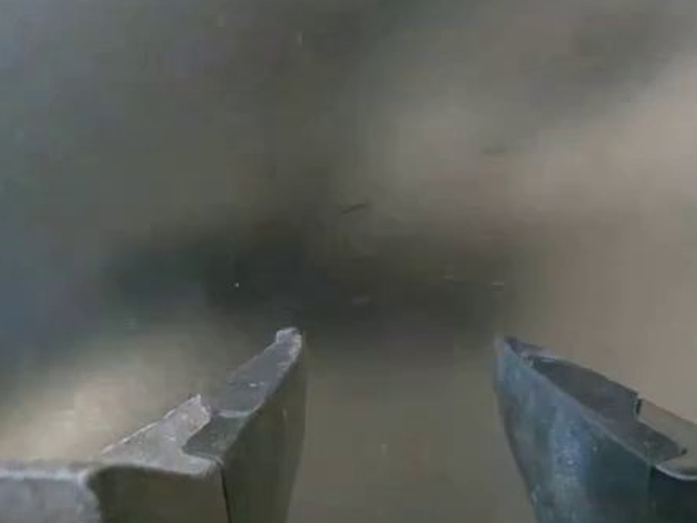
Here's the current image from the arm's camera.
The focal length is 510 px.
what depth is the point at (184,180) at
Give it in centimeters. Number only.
13
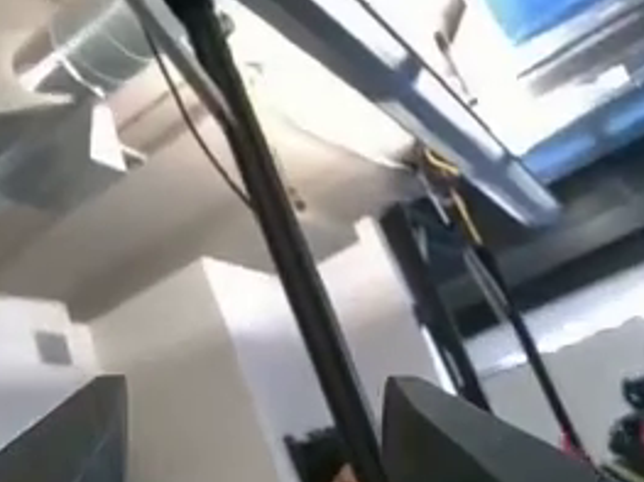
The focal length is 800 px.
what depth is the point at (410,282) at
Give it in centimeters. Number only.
412
